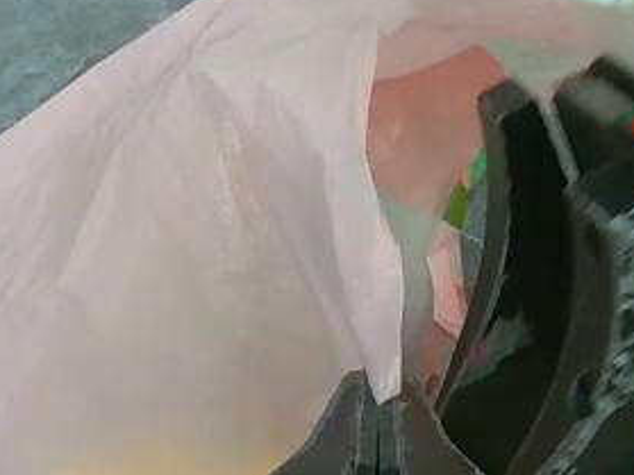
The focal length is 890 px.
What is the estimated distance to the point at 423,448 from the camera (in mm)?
106

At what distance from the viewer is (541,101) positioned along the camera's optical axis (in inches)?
8.29

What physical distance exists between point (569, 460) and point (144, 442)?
23.1 centimetres

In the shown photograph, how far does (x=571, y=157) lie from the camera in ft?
0.652

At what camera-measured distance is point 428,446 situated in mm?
108

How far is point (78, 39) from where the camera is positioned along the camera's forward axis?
1.484 ft

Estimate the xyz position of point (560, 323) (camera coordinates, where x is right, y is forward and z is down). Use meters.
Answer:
(0.060, 0.216, 0.021)

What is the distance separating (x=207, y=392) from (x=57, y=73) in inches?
7.06

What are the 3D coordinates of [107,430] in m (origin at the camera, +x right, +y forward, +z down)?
(-0.085, 0.368, 0.079)

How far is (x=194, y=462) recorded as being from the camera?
0.363m

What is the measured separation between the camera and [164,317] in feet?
1.227

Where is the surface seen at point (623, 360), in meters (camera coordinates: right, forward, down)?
(0.057, 0.159, 0.023)

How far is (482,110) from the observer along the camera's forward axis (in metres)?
0.208

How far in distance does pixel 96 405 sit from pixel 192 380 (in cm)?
4.0

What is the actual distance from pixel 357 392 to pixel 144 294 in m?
0.252

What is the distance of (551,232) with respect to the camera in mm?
208
